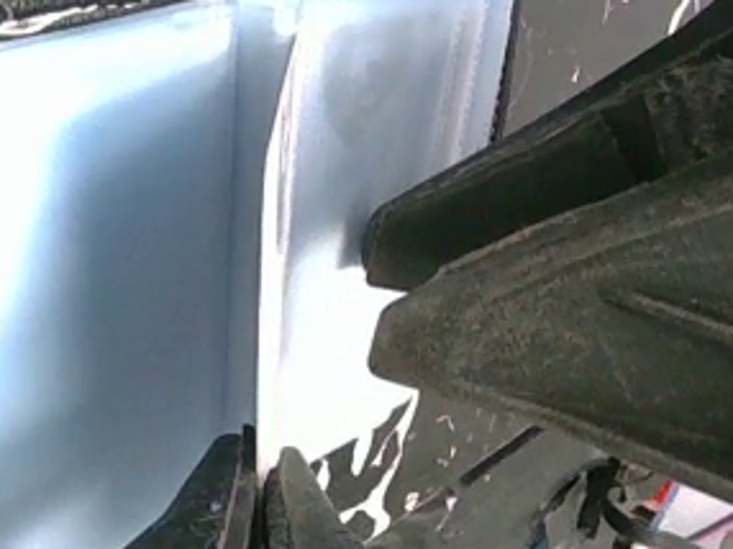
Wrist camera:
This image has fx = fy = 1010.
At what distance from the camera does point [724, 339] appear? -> 14.5 cm.
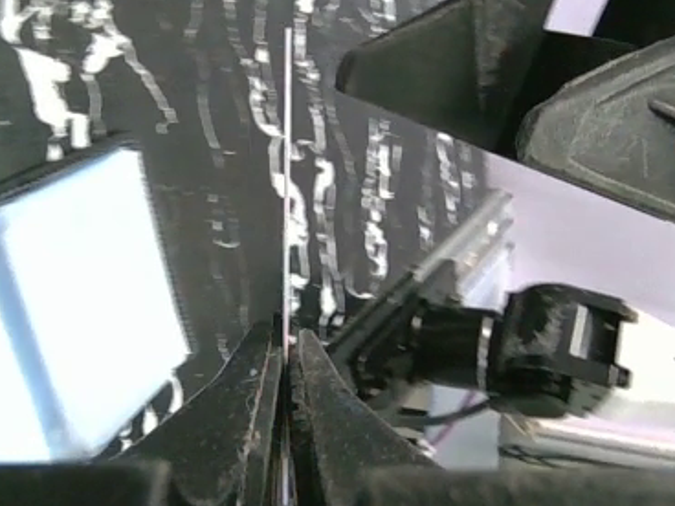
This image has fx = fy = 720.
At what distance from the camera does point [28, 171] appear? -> 23.9 cm.
